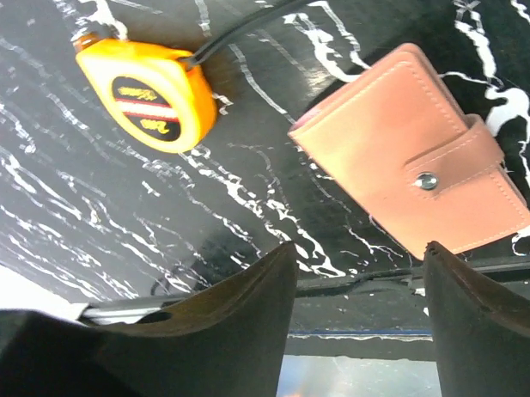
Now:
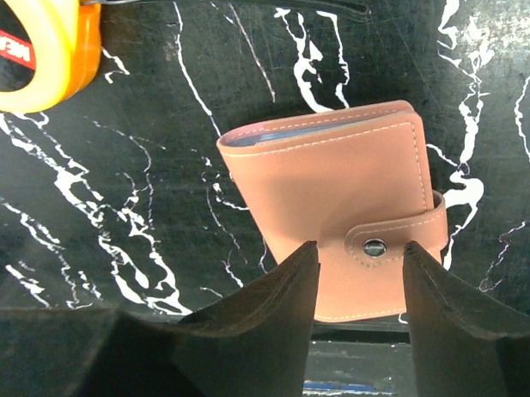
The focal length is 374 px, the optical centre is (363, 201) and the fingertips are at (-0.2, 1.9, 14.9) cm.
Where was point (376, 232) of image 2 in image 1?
[422, 166]
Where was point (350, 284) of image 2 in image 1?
[426, 221]
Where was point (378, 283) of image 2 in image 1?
[449, 214]
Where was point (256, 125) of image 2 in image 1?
[313, 108]
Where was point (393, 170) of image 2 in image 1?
[412, 106]
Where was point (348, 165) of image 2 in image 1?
[372, 117]
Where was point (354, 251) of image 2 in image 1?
[413, 188]
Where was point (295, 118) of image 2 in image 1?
[336, 92]
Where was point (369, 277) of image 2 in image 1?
[438, 209]
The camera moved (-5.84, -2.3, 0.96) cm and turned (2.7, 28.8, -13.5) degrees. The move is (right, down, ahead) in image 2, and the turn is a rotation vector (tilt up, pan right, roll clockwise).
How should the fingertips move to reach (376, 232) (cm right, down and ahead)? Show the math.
Match in image 1: (422, 166)
Lens distortion: small
Without the rotation = (422, 166) rotated by (-2.7, -28.8, 13.5) degrees = (235, 175)
Disparity in x = 235 - 376 = -141 px
Pixels from centre = 235 - 363 = -128 px
Depth = (focal length * move right - pixels from centre * move ahead) / disparity = (374 * (-5.84) - (-128) * 0.96) / (-141) = (-2184.16 - (-122.88)) / (-141) = -2061.28 / (-141) = 14.6 cm
Right of the camera = (x - centre x) * depth / focal length = (376 - 363) * 14.6 / 374 = 0.5 cm
Down from the camera = (y - centre y) * depth / focal length = (232 - 201) * 14.6 / 374 = 1.2 cm
From the fingertips = (right, down, depth) - fingertips = (0.5, 1.2, 14.6) - (-0.2, 1.9, 14.9) = (0.7, -0.7, -0.3) cm
Would the fingertips close on that exact spot? yes
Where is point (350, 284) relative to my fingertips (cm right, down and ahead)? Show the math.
Match in image 1: (426, 221)
Lens distortion: small
Without the rotation = (426, 221) rotated by (-2.7, -28.8, 13.5) degrees = (225, 232)
Disparity in x = 225 - 350 = -125 px
Pixels from centre = 225 - 363 = -138 px
Depth = (focal length * move right - pixels from centre * move ahead) / disparity = (374 * (-5.84) - (-138) * 0.96) / (-125) = (-2184.16 - (-132.48)) / (-125) = -2051.68 / (-125) = 16.4 cm
Right of the camera = (x - centre x) * depth / focal length = (350 - 363) * 16.4 / 374 = -0.6 cm
Down from the camera = (y - centre y) * depth / focal length = (284 - 201) * 16.4 / 374 = 3.6 cm
From the fingertips = (right, down, depth) - fingertips = (-0.6, 3.6, 16.4) - (-0.2, 1.9, 14.9) = (-0.4, 1.7, 1.5) cm
Would the fingertips close on that exact spot? no
